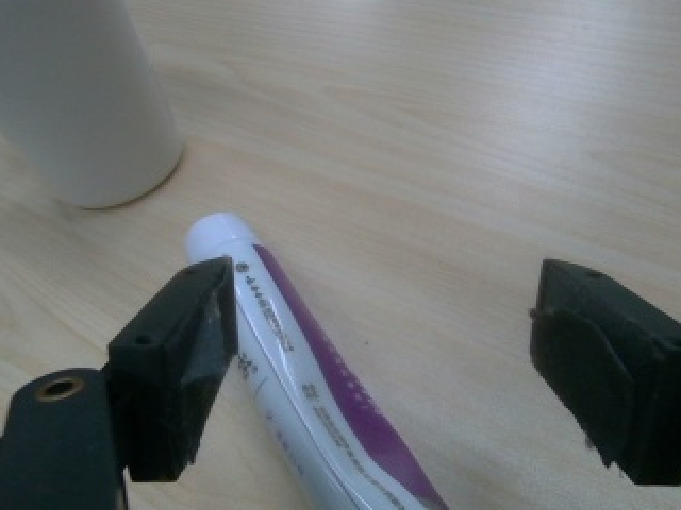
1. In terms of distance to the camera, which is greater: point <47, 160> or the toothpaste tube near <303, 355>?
Point <47, 160>.
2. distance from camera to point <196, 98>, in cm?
27.7 cm.
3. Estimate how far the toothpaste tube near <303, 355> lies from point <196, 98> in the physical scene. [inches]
8.0 in.
